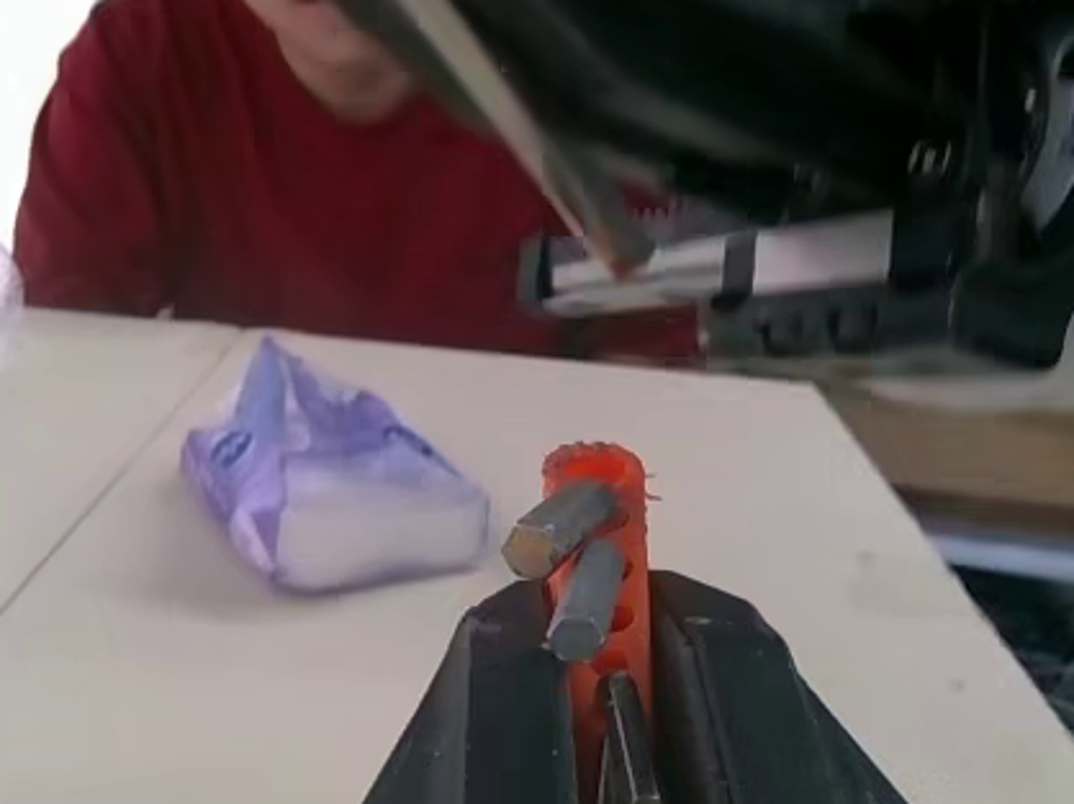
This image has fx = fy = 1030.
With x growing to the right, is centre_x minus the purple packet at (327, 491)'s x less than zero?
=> no
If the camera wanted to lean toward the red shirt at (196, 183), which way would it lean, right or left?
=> left
